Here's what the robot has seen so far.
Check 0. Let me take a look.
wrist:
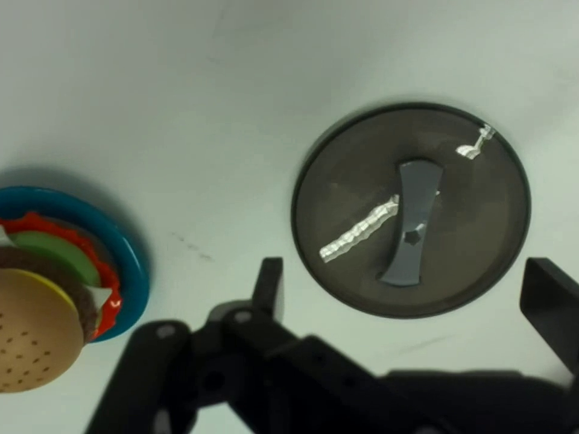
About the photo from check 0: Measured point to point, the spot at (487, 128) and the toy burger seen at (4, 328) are 22 cm apart.
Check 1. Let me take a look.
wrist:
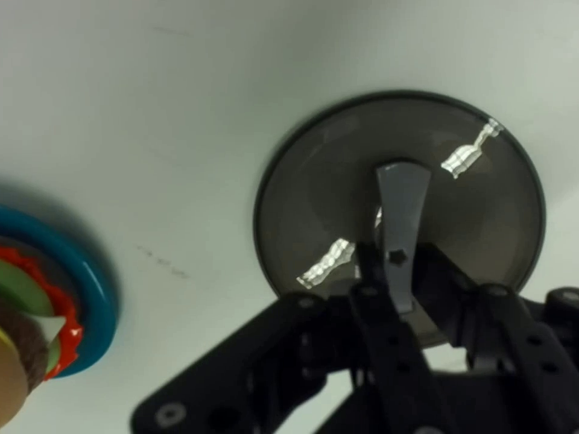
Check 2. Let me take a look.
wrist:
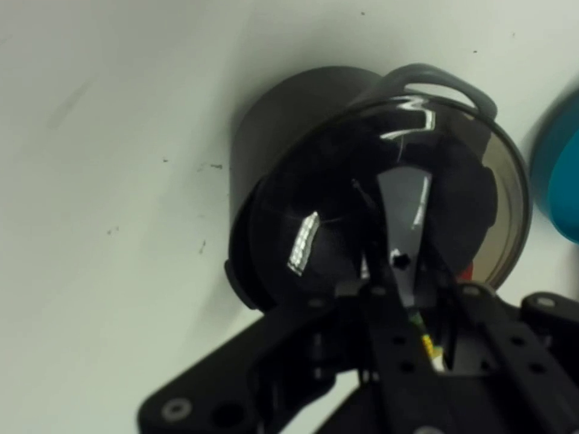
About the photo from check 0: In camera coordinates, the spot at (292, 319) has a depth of 25 cm.
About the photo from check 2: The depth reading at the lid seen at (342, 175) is 16 cm.
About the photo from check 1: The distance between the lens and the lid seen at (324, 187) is 17 cm.
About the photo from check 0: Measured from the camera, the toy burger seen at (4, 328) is 18 cm away.
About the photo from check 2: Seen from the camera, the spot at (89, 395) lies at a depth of 35 cm.
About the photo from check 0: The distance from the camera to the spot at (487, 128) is 19 cm.
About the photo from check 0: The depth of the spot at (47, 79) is 21 cm.
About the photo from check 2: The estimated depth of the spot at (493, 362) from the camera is 9 cm.
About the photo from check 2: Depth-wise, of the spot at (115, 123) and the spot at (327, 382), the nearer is the spot at (327, 382).
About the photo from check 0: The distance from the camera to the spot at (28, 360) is 19 cm.
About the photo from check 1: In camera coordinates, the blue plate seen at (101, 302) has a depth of 20 cm.
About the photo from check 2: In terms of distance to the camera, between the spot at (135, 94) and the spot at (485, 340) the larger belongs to the spot at (135, 94).
